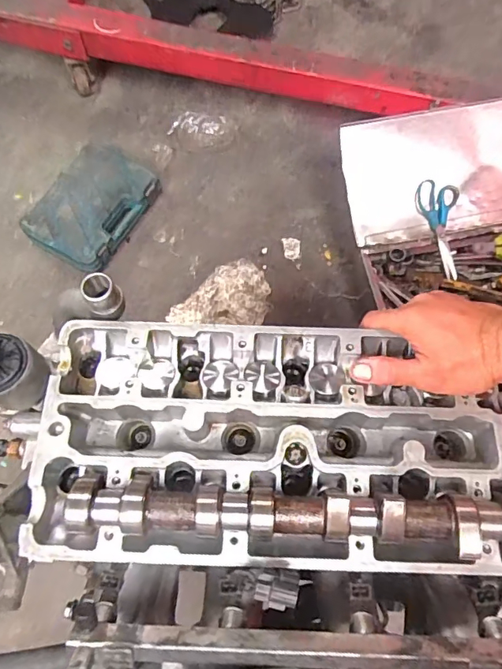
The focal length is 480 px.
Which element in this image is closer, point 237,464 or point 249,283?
point 237,464

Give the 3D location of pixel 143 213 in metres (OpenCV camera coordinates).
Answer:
(-0.240, -0.270, 1.074)

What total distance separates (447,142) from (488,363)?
756mm

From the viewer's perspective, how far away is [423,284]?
3.139 feet

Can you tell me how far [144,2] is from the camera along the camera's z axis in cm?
133.0

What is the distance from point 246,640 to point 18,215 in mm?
1048

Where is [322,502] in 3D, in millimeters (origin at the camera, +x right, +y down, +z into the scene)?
(53, 125, 358)

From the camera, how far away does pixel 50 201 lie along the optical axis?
1.024 m

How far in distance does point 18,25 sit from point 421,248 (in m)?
1.002

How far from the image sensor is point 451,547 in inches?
13.69

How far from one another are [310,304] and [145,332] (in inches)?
26.48

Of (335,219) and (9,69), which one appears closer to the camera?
(335,219)

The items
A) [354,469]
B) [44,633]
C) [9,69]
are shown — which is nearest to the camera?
[354,469]

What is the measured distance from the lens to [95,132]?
1207 millimetres

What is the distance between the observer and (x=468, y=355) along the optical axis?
370 millimetres

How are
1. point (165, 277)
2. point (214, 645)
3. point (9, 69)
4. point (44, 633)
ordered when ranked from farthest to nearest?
1. point (9, 69)
2. point (165, 277)
3. point (44, 633)
4. point (214, 645)

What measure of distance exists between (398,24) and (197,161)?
704 millimetres

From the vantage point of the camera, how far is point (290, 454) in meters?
0.391

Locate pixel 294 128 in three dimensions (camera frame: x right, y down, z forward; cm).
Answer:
(10.6, -50.7, 118.6)

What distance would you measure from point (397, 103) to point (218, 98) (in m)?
0.426

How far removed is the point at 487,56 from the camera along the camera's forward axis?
1292mm

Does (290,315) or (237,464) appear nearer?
(237,464)

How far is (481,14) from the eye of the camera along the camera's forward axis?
135.0cm
